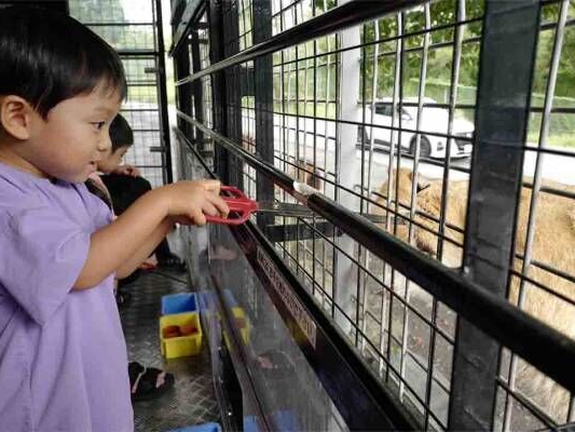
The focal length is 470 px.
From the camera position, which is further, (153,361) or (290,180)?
(153,361)

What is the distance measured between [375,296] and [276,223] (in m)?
0.40

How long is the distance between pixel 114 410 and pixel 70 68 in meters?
0.67

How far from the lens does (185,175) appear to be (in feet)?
9.84

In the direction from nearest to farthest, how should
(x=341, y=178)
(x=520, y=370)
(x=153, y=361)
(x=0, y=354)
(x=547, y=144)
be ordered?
1. (x=547, y=144)
2. (x=0, y=354)
3. (x=520, y=370)
4. (x=341, y=178)
5. (x=153, y=361)

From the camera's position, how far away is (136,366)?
2.09 metres

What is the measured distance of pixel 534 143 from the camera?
759 millimetres

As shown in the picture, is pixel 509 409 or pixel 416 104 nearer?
pixel 509 409

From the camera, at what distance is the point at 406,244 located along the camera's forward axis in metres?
0.39

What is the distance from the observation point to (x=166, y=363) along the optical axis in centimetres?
224

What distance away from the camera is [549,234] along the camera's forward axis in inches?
50.4

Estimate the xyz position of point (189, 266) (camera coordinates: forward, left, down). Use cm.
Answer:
(313, 65, 33)

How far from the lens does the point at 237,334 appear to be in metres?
1.26

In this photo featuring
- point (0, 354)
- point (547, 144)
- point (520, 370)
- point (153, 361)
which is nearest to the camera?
point (547, 144)

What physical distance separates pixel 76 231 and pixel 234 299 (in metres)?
0.68

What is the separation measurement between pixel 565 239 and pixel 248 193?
3.39 ft

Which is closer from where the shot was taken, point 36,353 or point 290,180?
point 290,180

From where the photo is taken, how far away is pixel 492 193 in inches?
14.9

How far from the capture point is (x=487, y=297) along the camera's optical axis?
0.28 metres

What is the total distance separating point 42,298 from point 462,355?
1.94ft

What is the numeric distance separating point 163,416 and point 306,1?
1.62m

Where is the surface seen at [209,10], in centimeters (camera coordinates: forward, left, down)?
(160, 26, -70)

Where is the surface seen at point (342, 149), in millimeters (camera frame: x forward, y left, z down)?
(1359, -159, -192)
